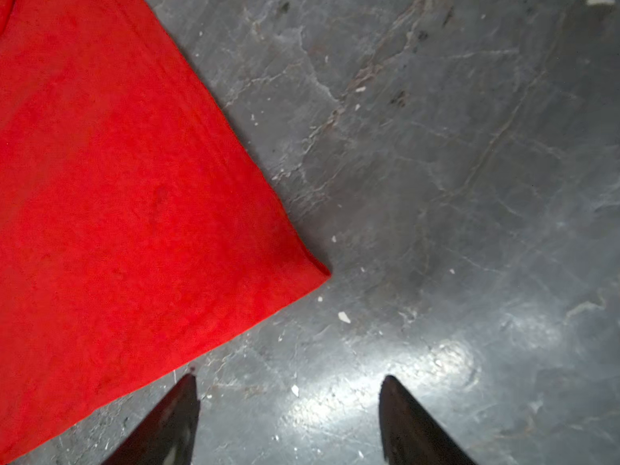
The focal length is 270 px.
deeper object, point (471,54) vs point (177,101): point (177,101)
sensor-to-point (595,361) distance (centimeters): 11.6
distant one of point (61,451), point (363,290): point (61,451)
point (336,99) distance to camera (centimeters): 13.1
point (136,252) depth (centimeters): 17.1
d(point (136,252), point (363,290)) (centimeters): 14.6
